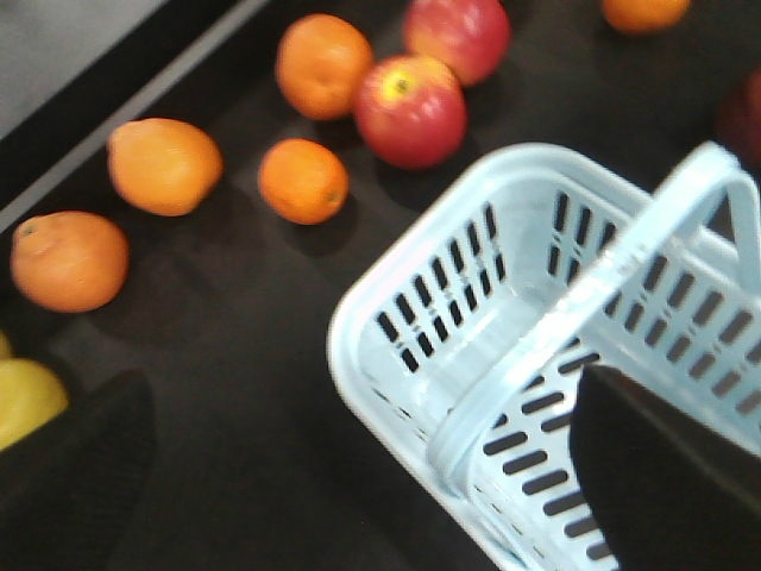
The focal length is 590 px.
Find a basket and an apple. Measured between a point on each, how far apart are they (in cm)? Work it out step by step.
Basket: at (545, 268), depth ~ 43.6 cm
Apple: at (410, 113), depth ~ 46.8 cm
Offset in the image plane ~ 15.6 cm
Depth offset = 46.8 - 43.6 = 3.2 cm
Total distance = sqrt(offset in the image plane**2 + depth offset**2) = sqrt(15.6**2 + 3.2**2) = 15.9 cm
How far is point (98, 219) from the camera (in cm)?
55.2
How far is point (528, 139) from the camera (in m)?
0.515
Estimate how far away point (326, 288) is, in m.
0.509
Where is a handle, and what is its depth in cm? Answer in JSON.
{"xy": [709, 171], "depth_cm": 20.7}
